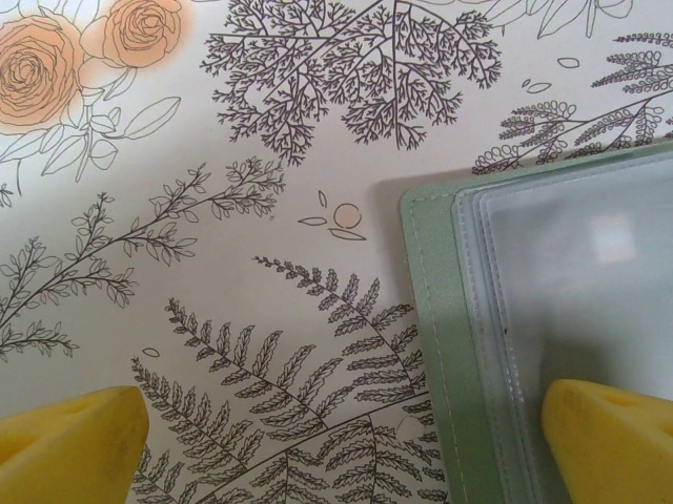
Depth to the point at <247, 408>, please. Reply in plain English.
=> About 111 millimeters.
Depth estimate for the point at <626, 42>, please. Reply in plain English.
=> It's 107 millimeters away.
Less than 43 millimeters between the lens and the point at <416, 307>?
=> no
distance from camera to the point at <416, 335>? Reply in plain English.
=> Approximately 107 millimeters.
